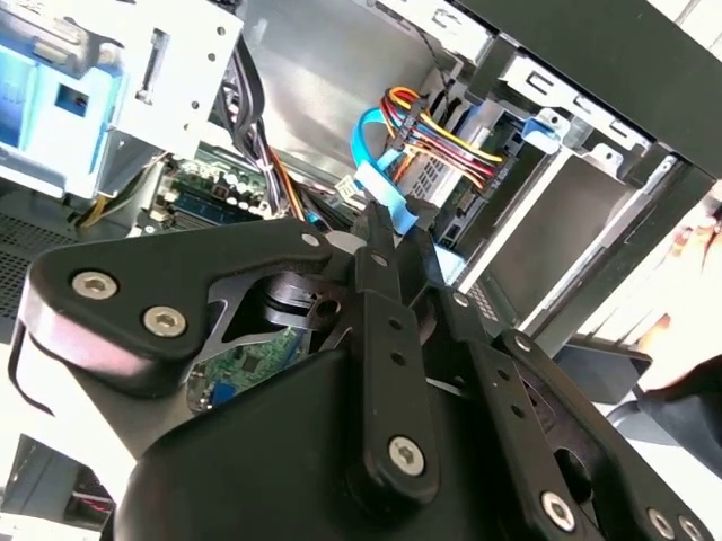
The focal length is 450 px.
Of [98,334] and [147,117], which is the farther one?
[147,117]

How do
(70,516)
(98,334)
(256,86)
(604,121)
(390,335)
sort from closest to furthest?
(98,334) < (390,335) < (604,121) < (256,86) < (70,516)

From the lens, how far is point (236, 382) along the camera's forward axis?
459mm

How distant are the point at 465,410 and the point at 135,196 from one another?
344 mm

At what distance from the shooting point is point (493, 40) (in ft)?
0.568

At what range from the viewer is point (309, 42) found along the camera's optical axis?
1.046ft

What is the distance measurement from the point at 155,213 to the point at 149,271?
0.288m

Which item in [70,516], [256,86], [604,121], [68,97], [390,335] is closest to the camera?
[390,335]

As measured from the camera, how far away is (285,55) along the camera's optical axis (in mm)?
322

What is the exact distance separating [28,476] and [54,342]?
0.352 metres

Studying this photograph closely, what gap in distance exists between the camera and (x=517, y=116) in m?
0.206

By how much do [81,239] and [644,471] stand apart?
36.5 centimetres

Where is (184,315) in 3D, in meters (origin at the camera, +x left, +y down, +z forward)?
(0.029, 0.008, 0.073)

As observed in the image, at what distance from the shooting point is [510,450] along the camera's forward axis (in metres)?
0.073

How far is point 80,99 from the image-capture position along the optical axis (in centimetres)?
17.1

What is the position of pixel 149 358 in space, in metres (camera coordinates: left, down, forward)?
(0.031, 0.013, 0.065)

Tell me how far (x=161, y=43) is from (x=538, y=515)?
7.46 inches

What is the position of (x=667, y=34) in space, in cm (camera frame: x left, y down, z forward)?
(-12.0, -9.1, 17.3)

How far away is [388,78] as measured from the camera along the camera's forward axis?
336mm

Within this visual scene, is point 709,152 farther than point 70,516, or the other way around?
point 70,516

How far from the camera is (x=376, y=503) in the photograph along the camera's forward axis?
2.35 inches

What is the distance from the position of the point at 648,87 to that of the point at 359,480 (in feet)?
0.654

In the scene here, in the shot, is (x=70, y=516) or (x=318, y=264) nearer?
(x=318, y=264)
